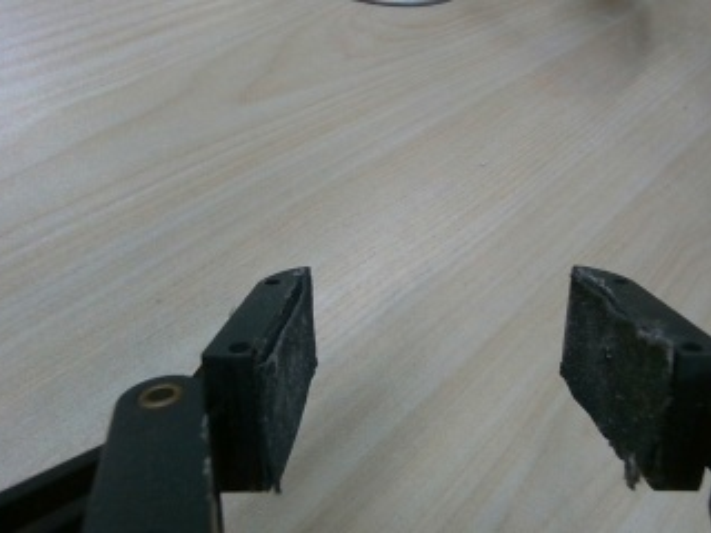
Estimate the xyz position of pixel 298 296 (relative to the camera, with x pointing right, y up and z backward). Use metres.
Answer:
(-0.010, -0.006, -0.093)

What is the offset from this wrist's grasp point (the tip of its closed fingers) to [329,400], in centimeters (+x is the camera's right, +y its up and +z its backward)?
(-2.8, -3.3, -3.5)

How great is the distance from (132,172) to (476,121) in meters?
0.145

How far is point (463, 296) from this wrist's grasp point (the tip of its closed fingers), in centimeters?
6.2

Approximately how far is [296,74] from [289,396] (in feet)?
0.553

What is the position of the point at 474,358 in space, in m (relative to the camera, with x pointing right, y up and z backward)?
(0.040, -0.031, -0.160)

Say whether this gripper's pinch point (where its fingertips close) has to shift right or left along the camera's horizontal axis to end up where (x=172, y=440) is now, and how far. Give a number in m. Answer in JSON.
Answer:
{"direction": "left", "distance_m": 0.043}

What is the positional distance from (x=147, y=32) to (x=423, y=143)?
126 millimetres

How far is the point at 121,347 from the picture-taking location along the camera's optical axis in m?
0.146

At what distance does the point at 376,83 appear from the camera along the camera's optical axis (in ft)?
0.722

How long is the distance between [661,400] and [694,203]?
0.640 feet

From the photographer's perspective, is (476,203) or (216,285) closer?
(216,285)

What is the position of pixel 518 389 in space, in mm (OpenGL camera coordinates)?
(55, -41, -157)

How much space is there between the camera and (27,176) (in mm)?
170

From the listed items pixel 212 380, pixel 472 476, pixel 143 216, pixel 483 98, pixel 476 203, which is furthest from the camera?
pixel 483 98

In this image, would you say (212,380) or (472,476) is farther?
(472,476)

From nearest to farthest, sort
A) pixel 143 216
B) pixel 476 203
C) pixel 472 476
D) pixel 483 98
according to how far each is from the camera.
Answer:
pixel 472 476 < pixel 143 216 < pixel 476 203 < pixel 483 98

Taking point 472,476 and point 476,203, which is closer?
point 472,476

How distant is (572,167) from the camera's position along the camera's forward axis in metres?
0.214

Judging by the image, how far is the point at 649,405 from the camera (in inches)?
2.75

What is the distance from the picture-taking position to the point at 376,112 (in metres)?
0.211

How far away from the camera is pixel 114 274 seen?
157mm

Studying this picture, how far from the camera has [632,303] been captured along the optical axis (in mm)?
79

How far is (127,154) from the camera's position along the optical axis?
0.180 meters

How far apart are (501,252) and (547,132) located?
0.079 meters

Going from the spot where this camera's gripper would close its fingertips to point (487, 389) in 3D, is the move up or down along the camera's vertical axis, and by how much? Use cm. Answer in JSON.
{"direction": "down", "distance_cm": 3.3}

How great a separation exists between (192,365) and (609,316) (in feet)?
0.378
